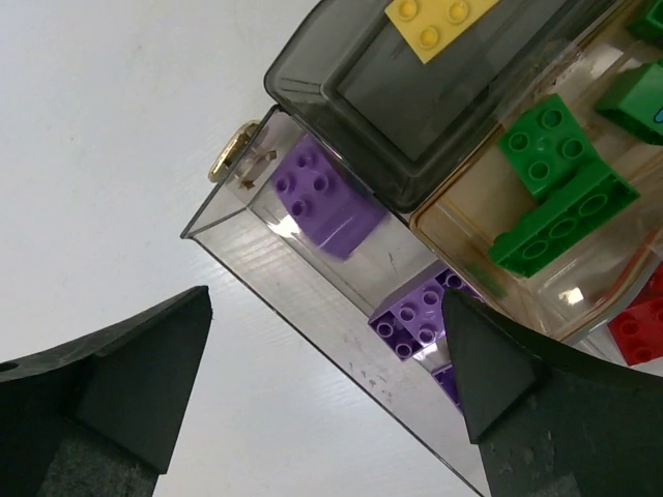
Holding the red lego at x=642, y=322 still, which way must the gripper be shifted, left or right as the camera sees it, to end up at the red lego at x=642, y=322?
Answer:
Right.
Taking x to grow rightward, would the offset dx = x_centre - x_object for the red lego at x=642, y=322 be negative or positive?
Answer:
Negative.
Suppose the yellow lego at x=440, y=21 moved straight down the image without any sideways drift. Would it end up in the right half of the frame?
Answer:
Yes.
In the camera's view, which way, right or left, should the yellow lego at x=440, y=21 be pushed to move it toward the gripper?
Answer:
Left.
